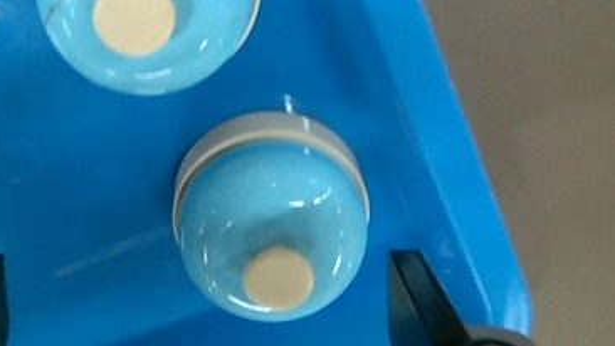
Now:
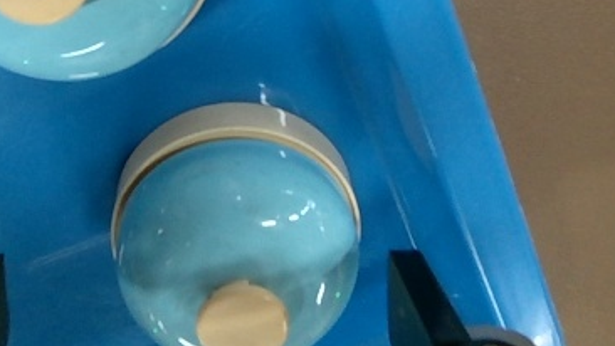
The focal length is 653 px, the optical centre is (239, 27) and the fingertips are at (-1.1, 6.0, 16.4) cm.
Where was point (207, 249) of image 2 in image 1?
[251, 223]
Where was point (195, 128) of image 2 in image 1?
[238, 131]
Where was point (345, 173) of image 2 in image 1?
[355, 167]
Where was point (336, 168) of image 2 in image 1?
[348, 161]
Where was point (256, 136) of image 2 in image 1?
[286, 138]
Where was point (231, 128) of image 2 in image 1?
[266, 131]
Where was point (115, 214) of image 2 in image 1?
[176, 200]
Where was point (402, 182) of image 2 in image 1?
[400, 173]
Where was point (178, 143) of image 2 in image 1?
[225, 144]
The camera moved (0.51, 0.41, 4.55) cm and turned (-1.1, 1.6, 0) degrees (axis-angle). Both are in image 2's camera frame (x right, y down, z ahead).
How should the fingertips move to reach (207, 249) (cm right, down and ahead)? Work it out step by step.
In image 1: (251, 223)
Lens distortion: small
With the camera's turn undone = (251, 223) rotated by (1.1, -1.6, 0) degrees = (233, 209)
Parallax in y = 209 − 249 = -40 px
Pixels from centre = 209 − 27 = 182 px
Depth = (focal length × move down − pixels from centre × move ahead) / parallax = (653 × 0.41 − 182 × 4.55) / (-40) = (267.73 − 828.1) / (-40) = -560.37 / (-40) = 14.0 cm
Right of the camera = (x − centre x) × depth / focal length = (207 − 239) × 14.0 / 653 = -0.7 cm
Down from the camera = (y − centre y) × depth / focal length = (249 − 27) × 14.0 / 653 = 4.8 cm
Offset = (right, down, depth) − fingertips = (-0.7, 4.8, 14.0) − (-1.1, 6.0, 16.4) = (0.4, -1.2, -2.4) cm
Between the fingers? maybe
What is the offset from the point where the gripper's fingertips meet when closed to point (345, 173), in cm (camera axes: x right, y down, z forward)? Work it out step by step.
In image 1: (355, 167)
Lens distortion: small
With the camera's turn undone = (355, 167) rotated by (1.1, -1.6, 0) degrees = (336, 153)
Parallax in y = 153 − 173 = -20 px
Pixels from centre = 153 − 27 = 126 px
Depth = (focal length × move down − pixels from centre × move ahead) / parallax = (653 × 0.41 − 126 × 4.55) / (-20) = (267.73 − 573.3) / (-20) = -305.57 / (-20) = 15.3 cm
Right of the camera = (x − centre x) × depth / focal length = (345 − 239) × 15.3 / 653 = 2.5 cm
Down from the camera = (y − centre y) × depth / focal length = (173 − 27) × 15.3 / 653 = 3.4 cm
Offset = (right, down, depth) − fingertips = (2.5, 3.4, 15.3) − (-1.1, 6.0, 16.4) = (3.6, -2.6, -1.1) cm
Between the fingers? no
